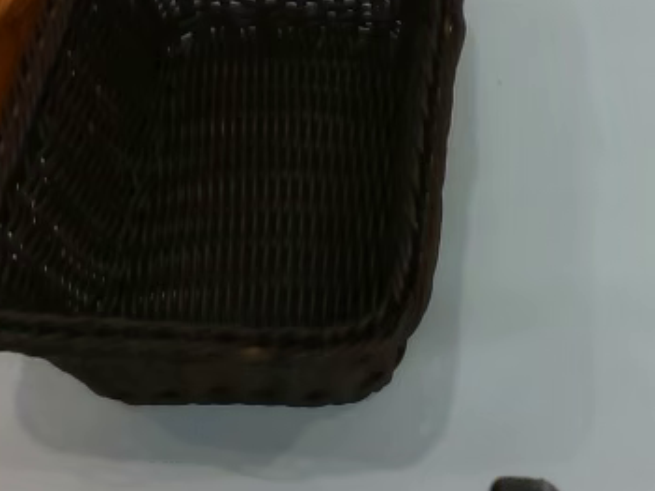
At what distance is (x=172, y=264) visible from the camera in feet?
1.92

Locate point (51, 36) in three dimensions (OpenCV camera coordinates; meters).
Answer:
(-0.134, -0.102, 0.569)

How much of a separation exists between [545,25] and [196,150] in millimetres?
214

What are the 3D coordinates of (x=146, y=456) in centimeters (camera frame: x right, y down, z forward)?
(-8.2, 9.7, 52.9)

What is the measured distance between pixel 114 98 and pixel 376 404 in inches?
8.77

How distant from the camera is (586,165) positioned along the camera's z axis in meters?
0.59

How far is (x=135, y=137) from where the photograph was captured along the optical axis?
633 millimetres

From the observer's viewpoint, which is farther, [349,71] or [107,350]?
[349,71]

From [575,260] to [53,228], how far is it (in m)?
0.25

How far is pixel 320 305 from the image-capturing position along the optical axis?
563 mm

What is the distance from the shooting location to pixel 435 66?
1.742ft

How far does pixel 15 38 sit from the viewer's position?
636 mm

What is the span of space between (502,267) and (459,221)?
3.6cm

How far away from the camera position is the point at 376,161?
612mm

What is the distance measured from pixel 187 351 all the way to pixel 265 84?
0.798ft

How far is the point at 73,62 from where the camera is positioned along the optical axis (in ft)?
1.90

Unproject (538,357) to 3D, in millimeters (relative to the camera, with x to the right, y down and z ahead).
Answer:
(100, 53, 533)

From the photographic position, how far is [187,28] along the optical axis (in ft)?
2.25

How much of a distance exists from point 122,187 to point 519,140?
21.3 centimetres

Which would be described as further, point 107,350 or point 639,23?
point 639,23
